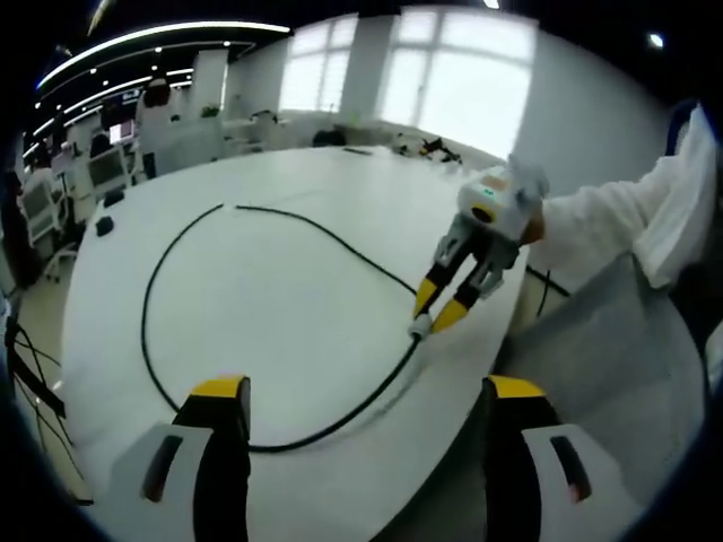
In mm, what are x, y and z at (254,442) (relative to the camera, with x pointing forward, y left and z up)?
(163, 102, -156)

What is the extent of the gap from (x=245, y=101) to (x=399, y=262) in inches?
201.29

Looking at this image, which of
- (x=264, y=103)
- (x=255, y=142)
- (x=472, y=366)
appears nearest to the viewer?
(x=472, y=366)

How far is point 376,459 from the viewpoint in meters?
0.173

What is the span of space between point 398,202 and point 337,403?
58.9 centimetres

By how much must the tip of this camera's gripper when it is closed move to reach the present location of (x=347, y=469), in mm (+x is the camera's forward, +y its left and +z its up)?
(46, 19, -118)

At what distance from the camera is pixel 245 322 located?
10.65 inches

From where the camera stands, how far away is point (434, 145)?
1.585 m

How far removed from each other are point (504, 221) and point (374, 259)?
26.7cm

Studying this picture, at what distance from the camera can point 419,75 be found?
1821 millimetres

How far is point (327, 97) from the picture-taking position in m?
2.570

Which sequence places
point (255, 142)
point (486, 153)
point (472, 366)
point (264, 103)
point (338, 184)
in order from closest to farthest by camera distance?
point (472, 366) → point (338, 184) → point (486, 153) → point (255, 142) → point (264, 103)

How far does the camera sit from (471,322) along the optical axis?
13.40 inches

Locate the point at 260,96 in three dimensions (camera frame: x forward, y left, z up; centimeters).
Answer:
(316.8, 190.5, 322.2)

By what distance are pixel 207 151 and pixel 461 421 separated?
1511 mm

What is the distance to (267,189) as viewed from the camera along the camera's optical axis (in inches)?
24.16

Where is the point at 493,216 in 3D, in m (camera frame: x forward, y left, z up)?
(0.185, -0.113, 0.050)

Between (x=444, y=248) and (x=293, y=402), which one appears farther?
(x=444, y=248)

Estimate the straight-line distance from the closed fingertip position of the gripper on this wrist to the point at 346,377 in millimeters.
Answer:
139

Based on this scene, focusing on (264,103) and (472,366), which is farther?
(264,103)

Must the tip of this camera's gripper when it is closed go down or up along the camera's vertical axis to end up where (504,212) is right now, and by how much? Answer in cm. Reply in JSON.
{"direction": "up", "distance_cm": 11.0}

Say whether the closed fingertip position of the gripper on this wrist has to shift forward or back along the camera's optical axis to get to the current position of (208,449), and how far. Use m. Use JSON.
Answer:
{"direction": "back", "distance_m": 0.066}

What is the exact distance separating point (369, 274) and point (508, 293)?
0.939ft

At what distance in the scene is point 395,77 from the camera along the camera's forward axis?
197.2 cm

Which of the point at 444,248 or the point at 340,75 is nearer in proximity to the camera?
the point at 444,248

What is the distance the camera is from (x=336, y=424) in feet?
0.635

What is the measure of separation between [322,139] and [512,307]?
1523mm
